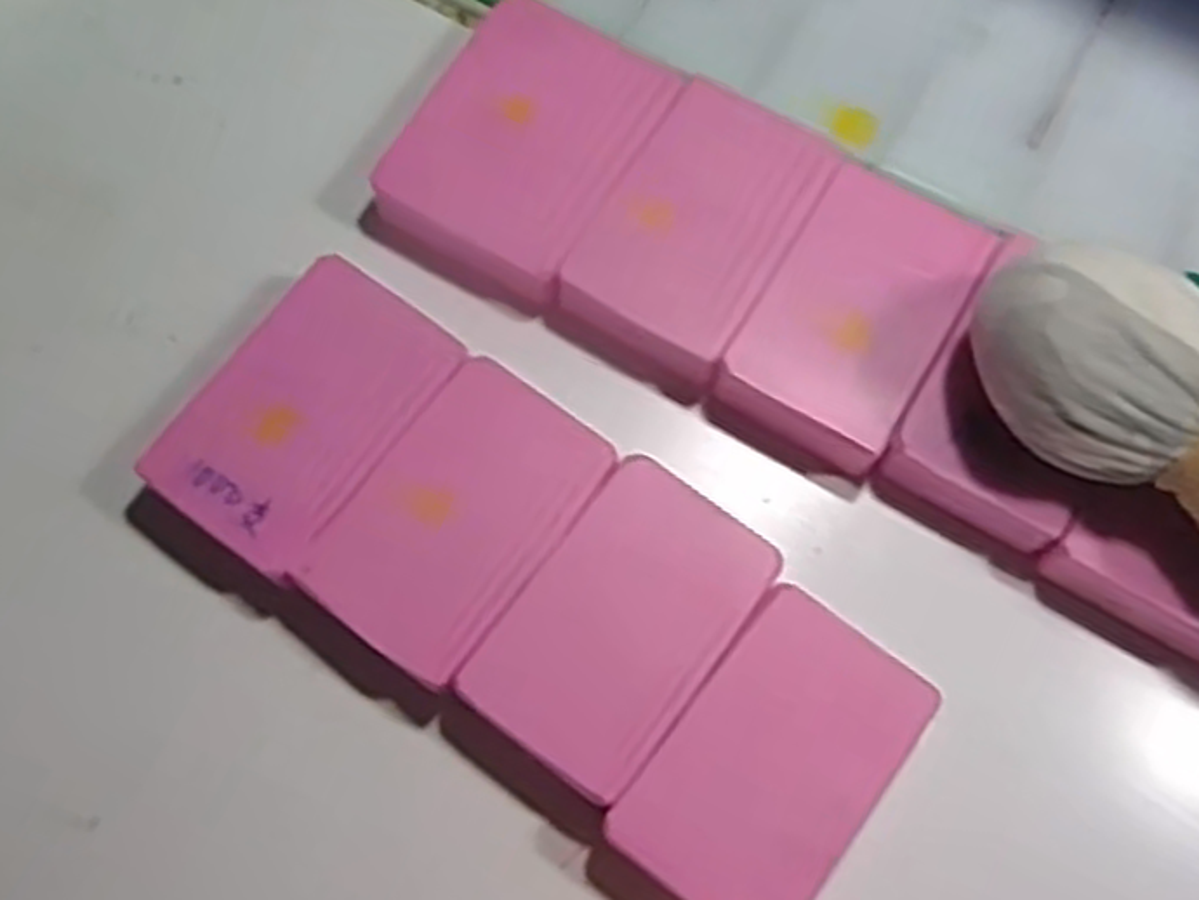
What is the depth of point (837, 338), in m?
0.284
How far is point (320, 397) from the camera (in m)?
0.275
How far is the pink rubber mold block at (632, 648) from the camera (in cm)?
26.9
